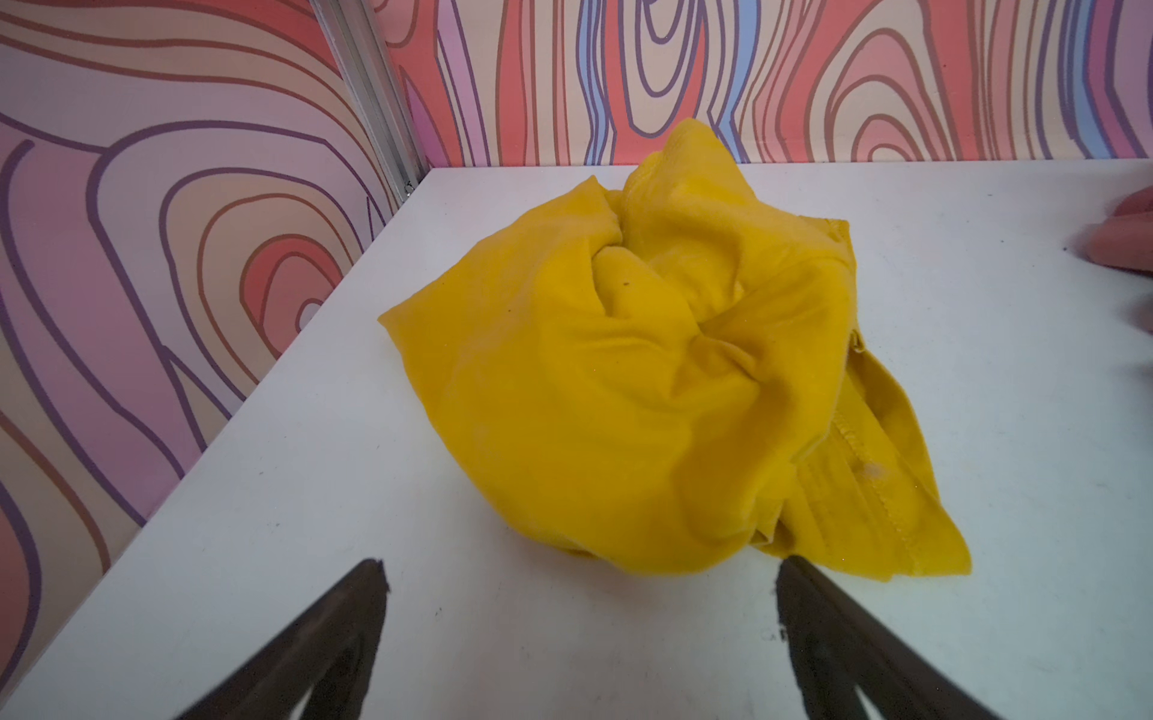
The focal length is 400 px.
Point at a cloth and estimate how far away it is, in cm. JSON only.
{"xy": [654, 411], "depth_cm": 13.2}
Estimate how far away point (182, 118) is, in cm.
25.6
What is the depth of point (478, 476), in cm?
16.3
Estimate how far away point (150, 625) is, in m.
0.17
